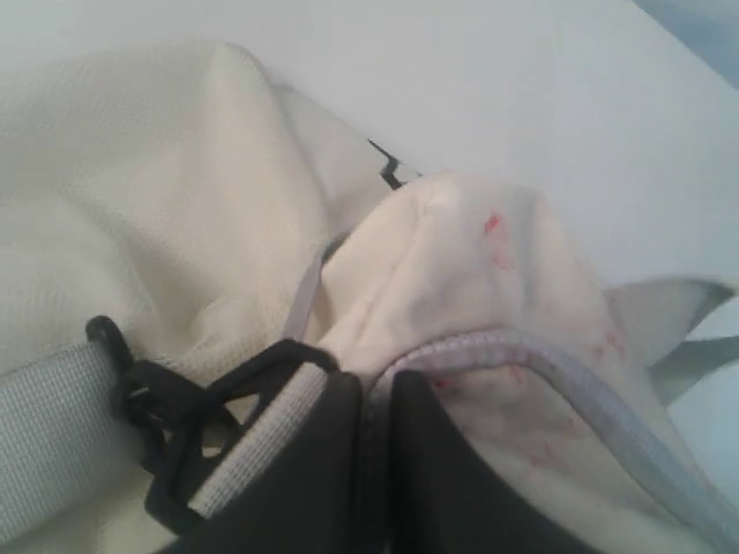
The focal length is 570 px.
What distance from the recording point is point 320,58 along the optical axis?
31.3 centimetres

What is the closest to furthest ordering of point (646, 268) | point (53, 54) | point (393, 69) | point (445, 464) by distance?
point (445, 464) → point (53, 54) → point (393, 69) → point (646, 268)

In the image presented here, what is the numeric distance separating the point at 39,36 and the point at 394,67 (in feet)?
0.614

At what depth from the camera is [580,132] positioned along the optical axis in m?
0.456

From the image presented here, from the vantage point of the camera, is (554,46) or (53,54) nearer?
(53,54)

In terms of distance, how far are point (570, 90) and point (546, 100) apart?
33mm

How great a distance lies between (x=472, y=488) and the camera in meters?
0.075

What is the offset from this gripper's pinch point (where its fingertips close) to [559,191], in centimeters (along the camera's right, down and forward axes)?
(14.6, -7.8, 31.9)

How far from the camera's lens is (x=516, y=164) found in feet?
1.353

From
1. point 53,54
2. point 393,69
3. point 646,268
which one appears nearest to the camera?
point 53,54

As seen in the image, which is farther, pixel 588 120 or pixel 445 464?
pixel 588 120

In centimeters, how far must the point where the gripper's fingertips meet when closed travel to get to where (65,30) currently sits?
21.7

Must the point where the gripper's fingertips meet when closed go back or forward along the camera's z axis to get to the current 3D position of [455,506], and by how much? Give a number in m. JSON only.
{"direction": "back", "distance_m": 0.049}

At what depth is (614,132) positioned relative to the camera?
485 millimetres

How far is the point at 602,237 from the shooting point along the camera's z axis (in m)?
0.469

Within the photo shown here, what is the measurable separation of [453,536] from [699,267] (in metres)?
0.581

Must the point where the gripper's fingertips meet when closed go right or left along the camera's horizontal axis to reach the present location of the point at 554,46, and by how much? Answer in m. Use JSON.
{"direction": "right", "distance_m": 0.142}

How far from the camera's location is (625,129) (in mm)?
495

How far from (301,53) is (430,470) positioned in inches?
10.59

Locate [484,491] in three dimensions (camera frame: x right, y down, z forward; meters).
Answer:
(0.015, 0.031, 0.074)

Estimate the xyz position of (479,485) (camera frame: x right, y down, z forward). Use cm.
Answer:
(1.5, 3.1, 7.6)

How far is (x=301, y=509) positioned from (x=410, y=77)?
0.318 metres

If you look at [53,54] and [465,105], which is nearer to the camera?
[53,54]

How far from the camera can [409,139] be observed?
35.2 cm

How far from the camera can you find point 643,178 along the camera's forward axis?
50.8cm

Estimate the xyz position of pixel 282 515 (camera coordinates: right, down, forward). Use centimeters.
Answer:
(-1.0, 3.1, 6.7)
